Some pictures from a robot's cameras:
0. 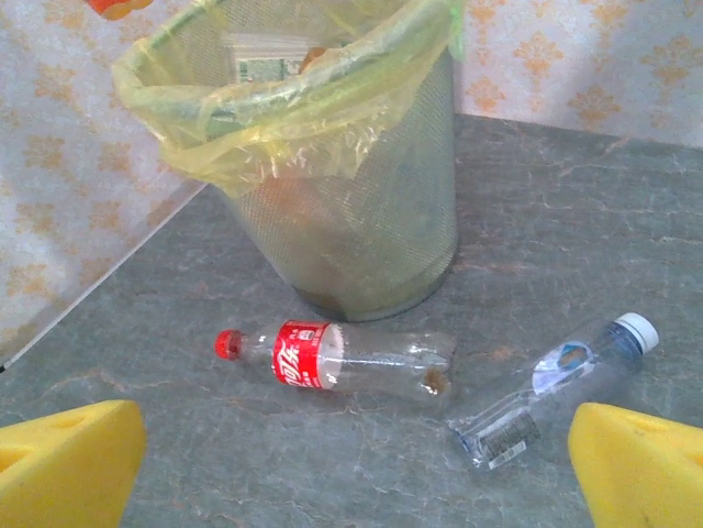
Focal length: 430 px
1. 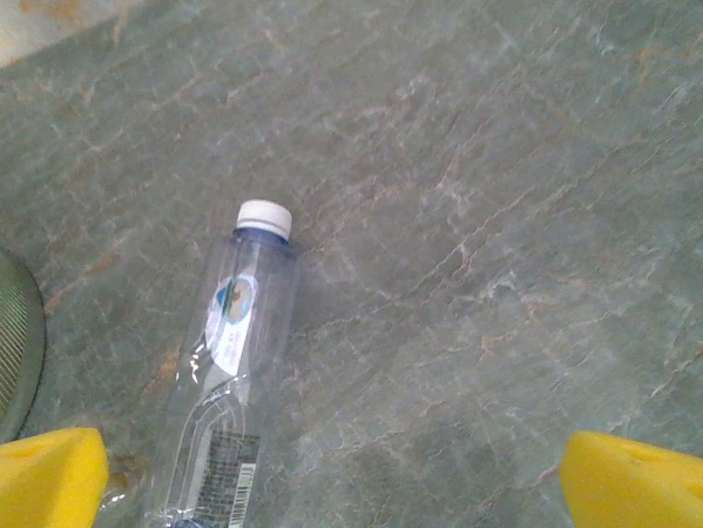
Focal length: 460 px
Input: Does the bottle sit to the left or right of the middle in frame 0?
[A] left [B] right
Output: [B] right
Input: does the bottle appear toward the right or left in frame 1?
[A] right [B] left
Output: [B] left
